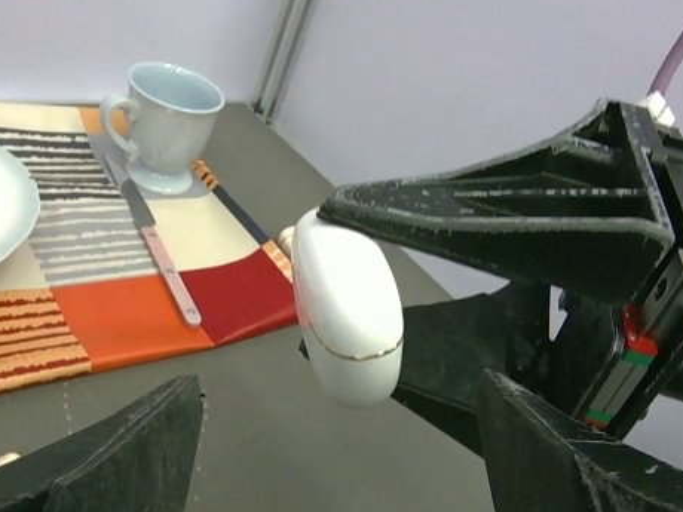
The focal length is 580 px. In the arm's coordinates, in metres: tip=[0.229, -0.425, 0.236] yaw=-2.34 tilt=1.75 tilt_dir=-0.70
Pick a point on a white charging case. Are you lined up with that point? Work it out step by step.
White charging case: at (343, 279)
Going straight down, the gripper lands at: (336, 388)
Gap right in the image ≈ -0.009 m
Gap up in the image ≈ 0.007 m
Image right, in the arm's axes = (cos(yaw), sin(yaw)) = (cos(-2.34), sin(-2.34)) = (-0.696, -0.718)
Image up, in the arm's axes = (-sin(yaw), cos(yaw)) = (0.718, -0.696)
Move = gap right × image right + gap up × image up = -0.009 × (-0.696, -0.718) + 0.007 × (0.718, -0.696) = (0.011, 0.002) m
New position = tip + move = (0.229, -0.425) + (0.011, 0.002) = (0.240, -0.423) m
Length of the move = √(0.011² + 0.002²) = 0.011 m
Lined up (within 0.02 m)? 0.011 < 0.02, so yes
